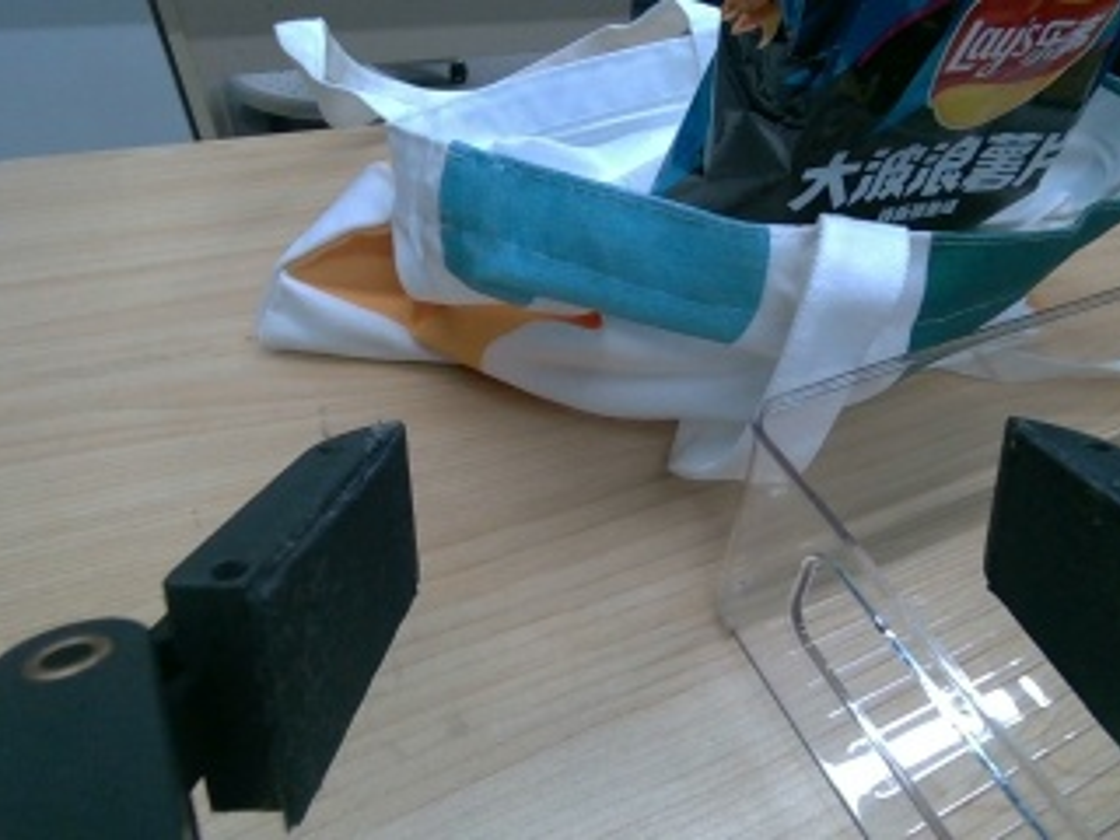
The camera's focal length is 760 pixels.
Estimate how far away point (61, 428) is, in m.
0.272
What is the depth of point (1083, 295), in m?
0.387
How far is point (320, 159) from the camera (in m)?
0.440
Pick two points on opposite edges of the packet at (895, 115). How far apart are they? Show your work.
True size ≈ 12.9 cm
Edge pixels: (687, 115), (1079, 115)
Size in the image = 1079 − 687 = 392 px
